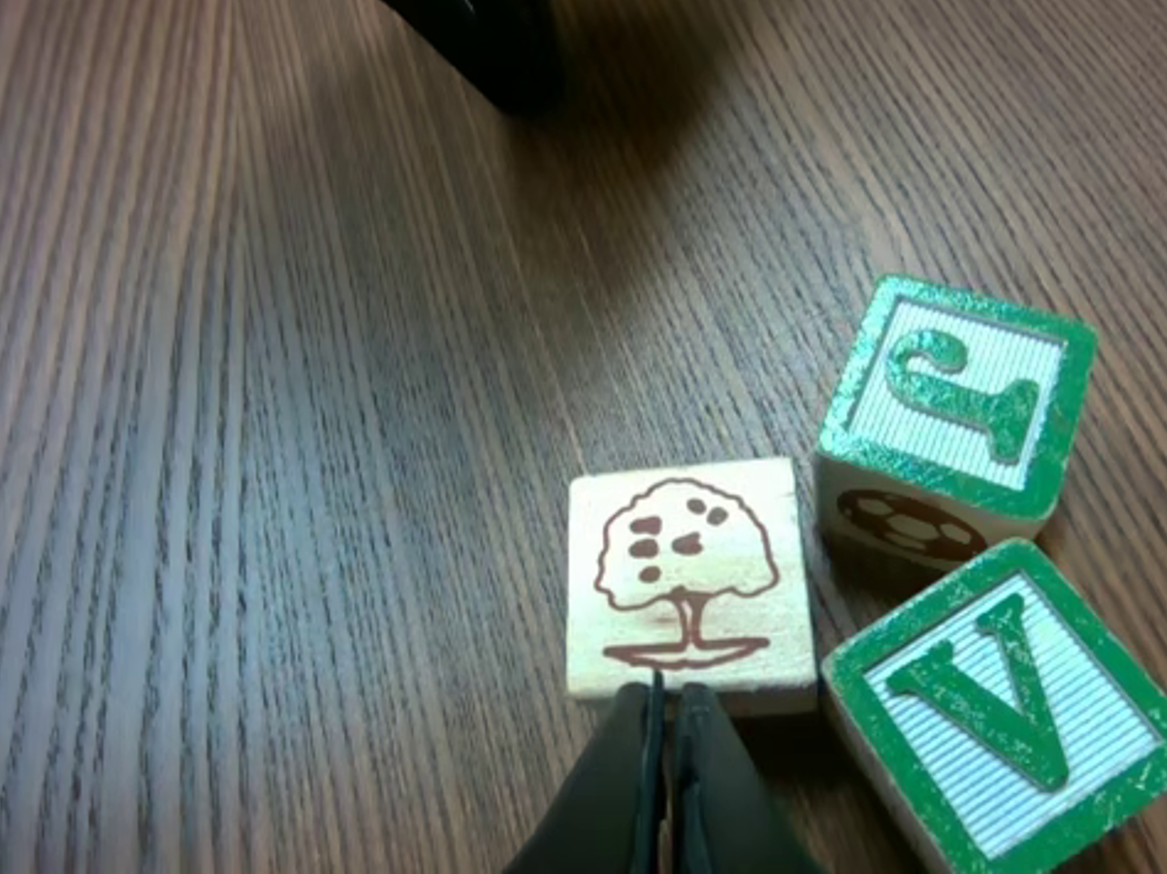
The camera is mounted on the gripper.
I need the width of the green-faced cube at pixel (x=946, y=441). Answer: roughly 29 mm
